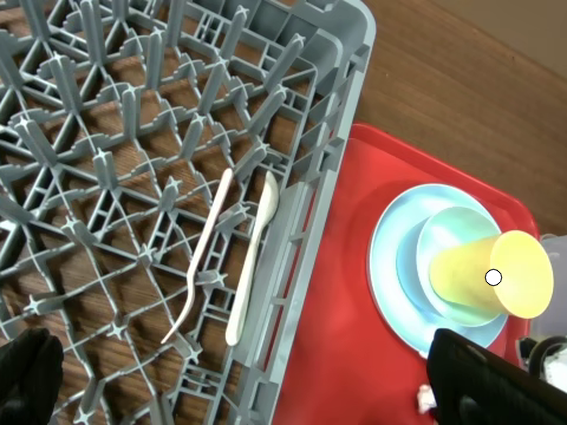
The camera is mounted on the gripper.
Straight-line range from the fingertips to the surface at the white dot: 32 centimeters.
